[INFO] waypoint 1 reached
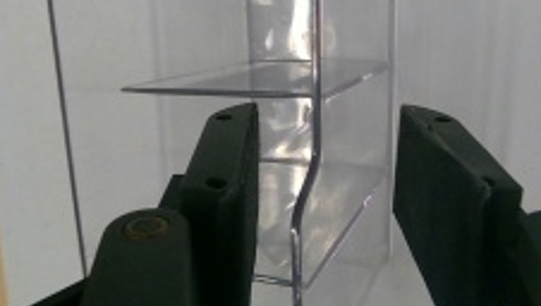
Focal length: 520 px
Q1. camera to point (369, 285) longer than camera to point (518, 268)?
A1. Yes.

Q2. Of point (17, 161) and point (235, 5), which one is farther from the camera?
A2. My answer is point (17, 161).

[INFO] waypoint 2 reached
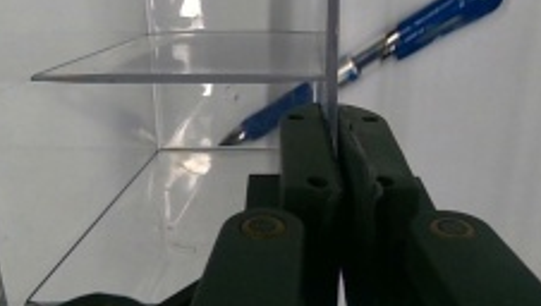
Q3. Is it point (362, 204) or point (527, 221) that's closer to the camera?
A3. The closer one is point (362, 204).

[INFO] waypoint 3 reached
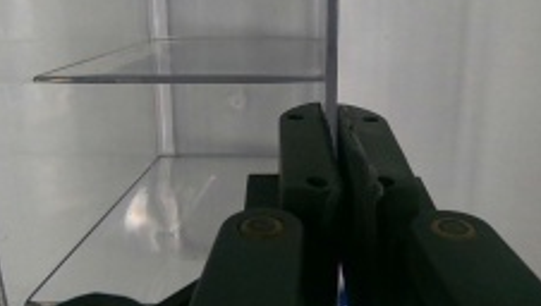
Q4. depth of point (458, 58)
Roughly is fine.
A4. Roughly 173 millimetres from the viewpoint.

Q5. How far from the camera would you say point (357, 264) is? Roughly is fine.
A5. Depth: 83 millimetres.

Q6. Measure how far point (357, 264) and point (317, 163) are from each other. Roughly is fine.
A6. My estimate is 19 millimetres.

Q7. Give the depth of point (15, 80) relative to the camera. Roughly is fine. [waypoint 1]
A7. 276 millimetres.

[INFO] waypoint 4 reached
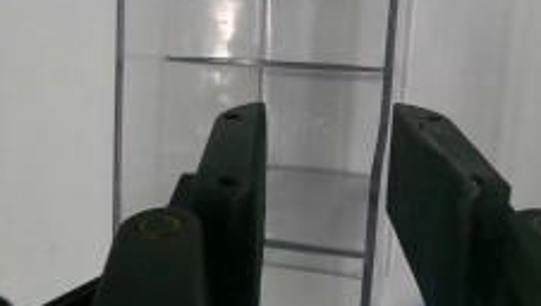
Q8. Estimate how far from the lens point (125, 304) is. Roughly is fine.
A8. Maybe 62 millimetres.

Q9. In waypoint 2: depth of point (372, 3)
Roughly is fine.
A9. The camera is 221 millimetres from point (372, 3).

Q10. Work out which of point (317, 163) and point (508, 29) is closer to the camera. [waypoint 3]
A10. point (317, 163)

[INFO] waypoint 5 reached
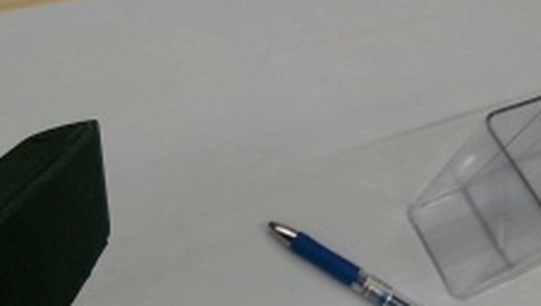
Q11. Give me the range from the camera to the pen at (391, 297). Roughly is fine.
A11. Depth: 272 millimetres.

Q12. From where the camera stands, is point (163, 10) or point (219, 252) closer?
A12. It's point (219, 252).

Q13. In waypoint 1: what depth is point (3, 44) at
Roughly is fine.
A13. That's 273 millimetres.

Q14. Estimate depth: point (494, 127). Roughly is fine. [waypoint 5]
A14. Somewhere near 230 millimetres.

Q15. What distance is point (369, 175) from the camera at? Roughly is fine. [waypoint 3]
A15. That's 84 millimetres.

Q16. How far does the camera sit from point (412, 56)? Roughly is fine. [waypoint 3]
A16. 176 millimetres, roughly.

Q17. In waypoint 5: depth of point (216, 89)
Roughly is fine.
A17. Somewhere near 332 millimetres.

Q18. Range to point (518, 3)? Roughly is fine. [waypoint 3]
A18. 165 millimetres, roughly.

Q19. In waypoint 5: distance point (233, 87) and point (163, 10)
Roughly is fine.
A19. It comes to 77 millimetres.

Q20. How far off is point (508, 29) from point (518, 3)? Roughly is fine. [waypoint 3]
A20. The distance is about 9 millimetres.

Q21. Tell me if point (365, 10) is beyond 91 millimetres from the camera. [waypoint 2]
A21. Yes.

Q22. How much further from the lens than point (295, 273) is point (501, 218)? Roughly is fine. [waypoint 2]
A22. About 164 millimetres further away.

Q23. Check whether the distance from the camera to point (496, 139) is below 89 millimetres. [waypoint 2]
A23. No.

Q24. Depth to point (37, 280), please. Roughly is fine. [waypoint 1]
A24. Estimated at 309 millimetres.

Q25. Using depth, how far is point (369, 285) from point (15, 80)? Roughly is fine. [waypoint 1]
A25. The distance is about 207 millimetres.

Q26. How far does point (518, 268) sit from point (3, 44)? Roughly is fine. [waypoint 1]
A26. The distance is about 275 millimetres.

